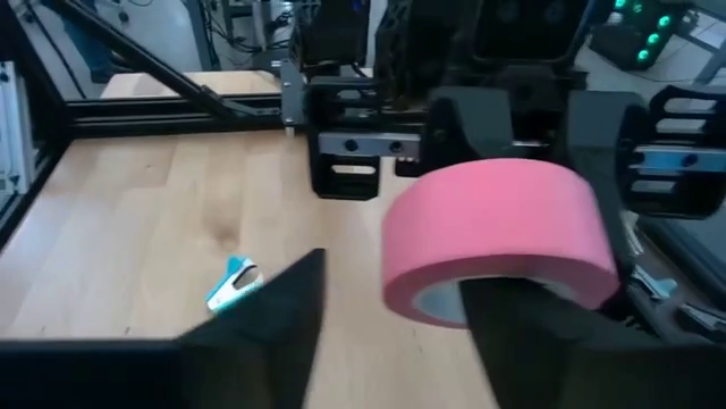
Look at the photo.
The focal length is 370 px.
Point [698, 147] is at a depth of 155 millimetres.
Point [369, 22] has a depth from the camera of 453 millimetres.
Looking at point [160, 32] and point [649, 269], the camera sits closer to point [649, 269].
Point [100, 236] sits 392 millimetres from the camera.
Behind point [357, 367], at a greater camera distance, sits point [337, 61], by 163 millimetres.
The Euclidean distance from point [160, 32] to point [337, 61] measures 2294 millimetres.
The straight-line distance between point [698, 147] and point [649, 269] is 315 millimetres.
